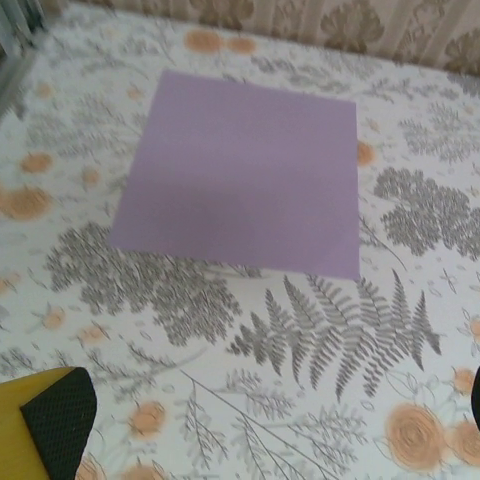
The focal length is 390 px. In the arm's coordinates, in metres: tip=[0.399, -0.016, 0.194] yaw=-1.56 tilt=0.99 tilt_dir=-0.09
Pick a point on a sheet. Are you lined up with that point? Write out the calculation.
Sheet: pixel (241, 170)
Where the gripper would land if lowered vertically: (239, 434)
Error right in the picture: about -0.006 m
Error up in the picture: about 0.207 m
Picture right, in the arm's axes = (cos(yaw), sin(yaw)) = (cos(-1.56), sin(-1.56)) = (0.011, -1.000)
Picture up, in the arm's axes = (-sin(yaw), cos(yaw)) = (1.000, 0.011)
Move = error right * picture right + error up * picture up = -0.006 * (0.011, -1.000) + 0.207 * (1.000, 0.011) = (0.207, 0.008) m
New position = tip + move = (0.399, -0.016) + (0.207, 0.008) = (0.606, -0.008) m
Length of the move = sqrt(0.207^2 + 0.008^2) = 0.207 m
Lined up (within 0.02 m)? 0.207 >= 0.02, so no
